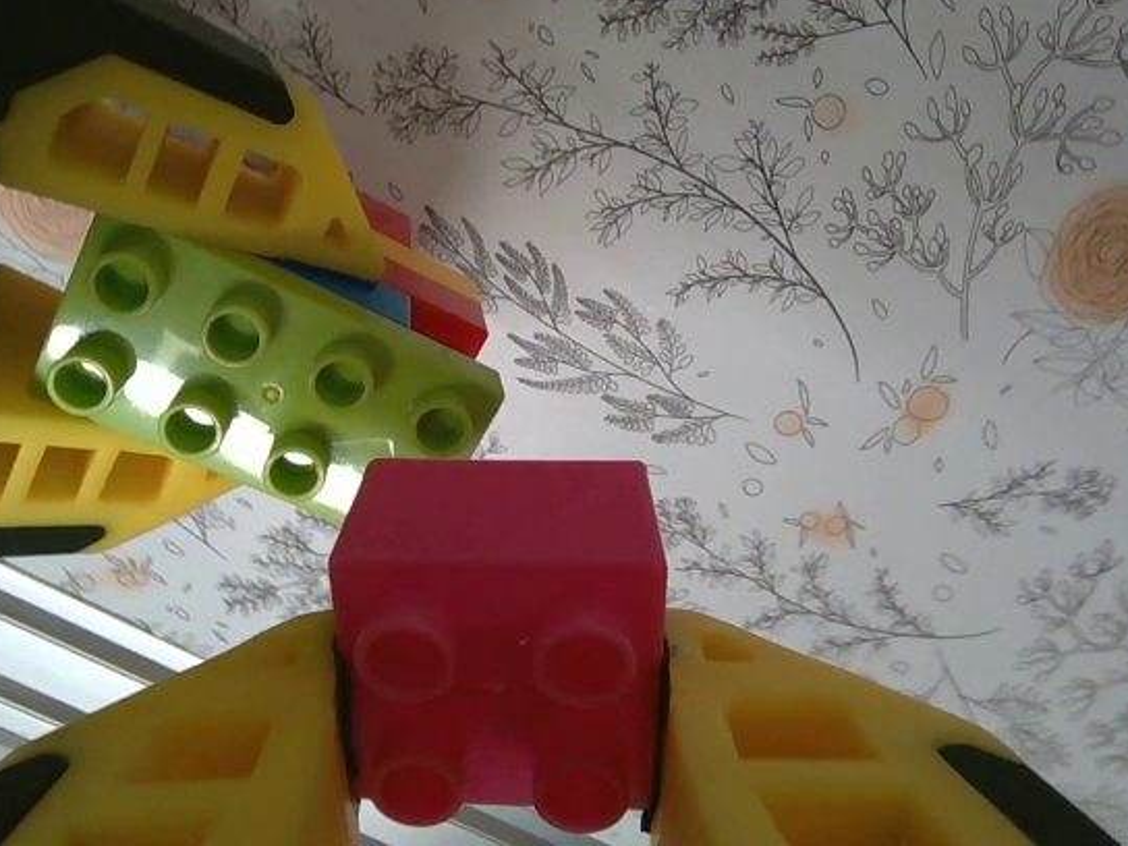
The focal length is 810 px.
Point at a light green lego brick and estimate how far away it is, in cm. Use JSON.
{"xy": [200, 349], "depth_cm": 11.6}
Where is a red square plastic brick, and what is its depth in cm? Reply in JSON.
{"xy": [498, 587], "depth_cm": 7.5}
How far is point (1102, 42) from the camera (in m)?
0.211
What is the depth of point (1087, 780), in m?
0.291
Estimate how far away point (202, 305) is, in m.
0.114
